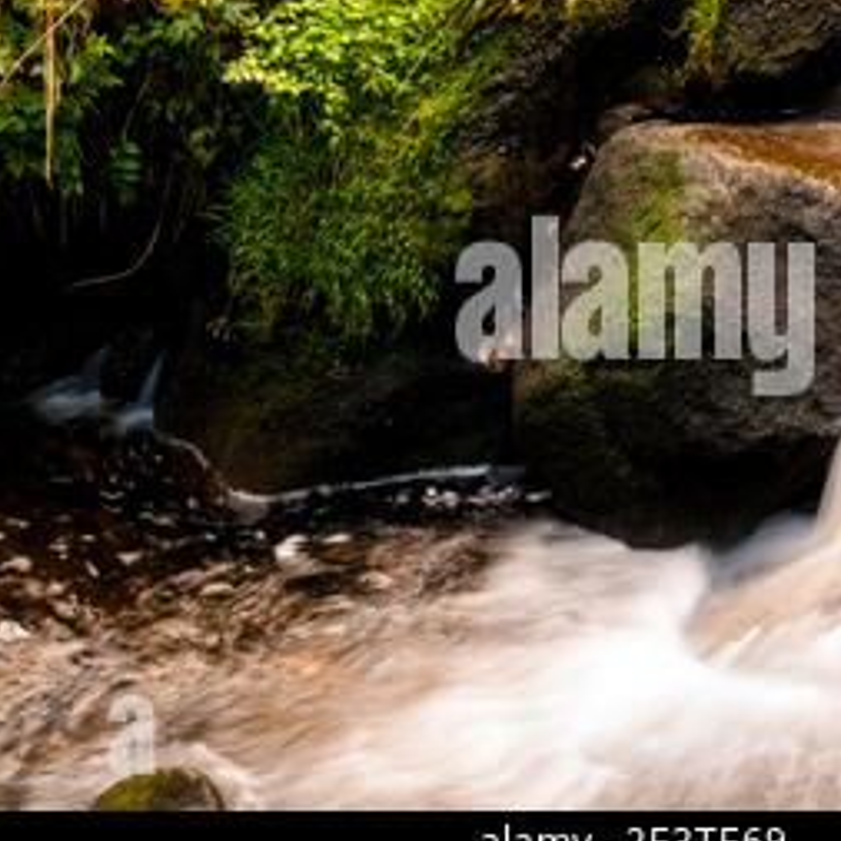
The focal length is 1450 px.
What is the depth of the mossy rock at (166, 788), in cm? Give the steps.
Edge pixels: (92, 804), (225, 803)
Physical size ≈ 36.8 cm
Size in the image = √((225 - 92)² + (804 - 803)²) = 133 px
Distance = focal length · physical size / size in the image = 1450 · 36.8 / 133 = 401.2 cm
